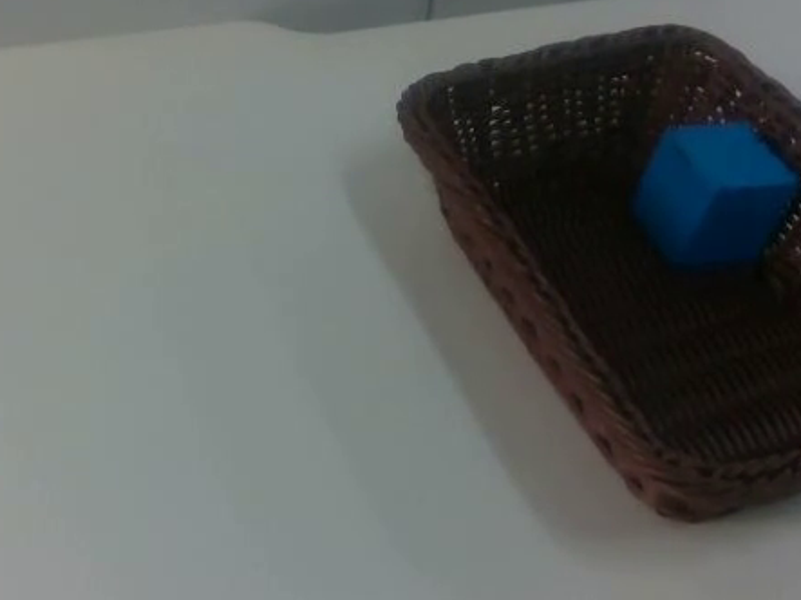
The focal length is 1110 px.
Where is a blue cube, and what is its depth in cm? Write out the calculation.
Position in the image: (716, 190)
Edges: (673, 264), (753, 127)
Span in the image = sqrt((753 - 673)**2 + (264 - 127)**2) = 159 px
True span ~ 7.8 cm
Depth = focal length * true span / span in the image = 1110 * 7.8 / 159 = 54.5 cm
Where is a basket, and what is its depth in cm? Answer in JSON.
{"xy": [499, 241], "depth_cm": 50.4}
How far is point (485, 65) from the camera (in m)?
0.593
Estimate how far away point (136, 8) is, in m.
0.724
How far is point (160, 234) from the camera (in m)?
0.605
